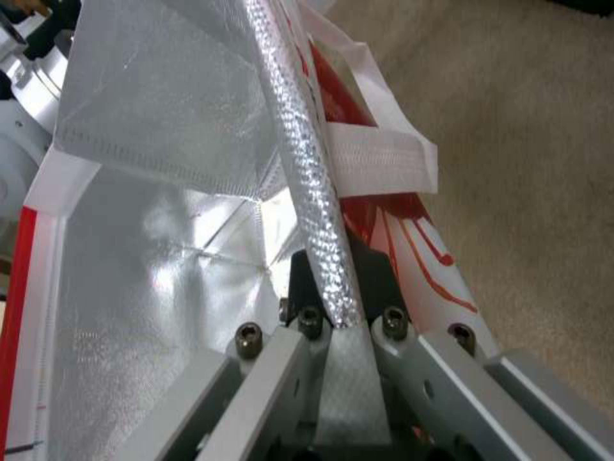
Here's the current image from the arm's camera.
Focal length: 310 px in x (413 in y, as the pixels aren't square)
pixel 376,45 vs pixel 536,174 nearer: Pixel 536,174
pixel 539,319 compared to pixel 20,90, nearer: Pixel 20,90
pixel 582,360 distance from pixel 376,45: 35.5 inches
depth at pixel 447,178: 30.4 inches
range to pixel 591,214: 23.9 inches
